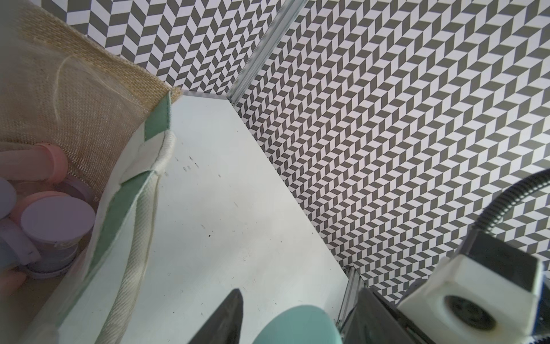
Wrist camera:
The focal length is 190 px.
Looking at the surface at [79, 135] and the surface at [316, 75], the camera sits closer to the surface at [79, 135].
The surface at [393, 97] is at a depth of 0.512 m.
From where the picture was taken, the surface at [322, 293] is about 0.547 m away.
In this image, the surface at [253, 121] is behind the surface at [259, 256] by roughly 0.274 m.
The distance from the surface at [309, 28] to the surface at [79, 135] is 0.589 m.
The camera is separated from the surface at [309, 28] by 0.560 m.
